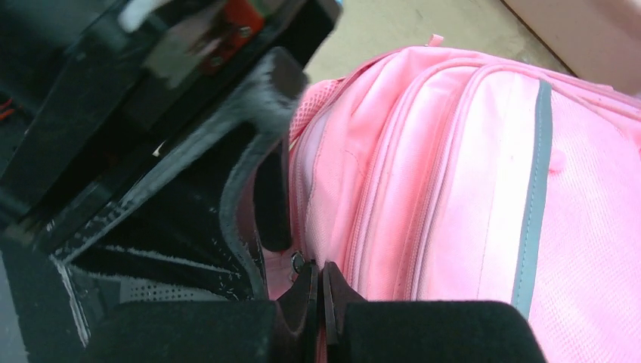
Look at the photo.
Q: How far are pixel column 478, row 295 and pixel column 600, row 333 from each other?
a. 7 cm
b. 2 cm
c. 13 cm
d. 3 cm
A: a
Q: Check: pixel column 427, row 281 nearer than 7 cm to camera?
a. Yes
b. No
A: b
Q: Estimate the distance that separates pixel column 427, row 281 and pixel column 47, row 274.
a. 19 cm
b. 10 cm
c. 66 cm
d. 35 cm
A: d
Q: How far from the camera would you say pixel column 600, row 333 is?
a. 16 cm
b. 62 cm
c. 32 cm
A: a
Q: Could you figure out which of pixel column 367, row 123 and pixel column 478, row 295 is farther away?
a. pixel column 367, row 123
b. pixel column 478, row 295
A: a
Q: Checking: how far is pixel column 47, row 274 from my camera right now?
a. 15 cm
b. 63 cm
c. 126 cm
d. 31 cm
A: d
Q: Determine the distance from pixel column 605, row 283 to pixel column 249, row 288.
a. 70 cm
b. 36 cm
c. 9 cm
d. 18 cm
A: d
Q: Who's closer to the camera, pixel column 249, row 288 or pixel column 605, row 283?
a. pixel column 605, row 283
b. pixel column 249, row 288
A: b
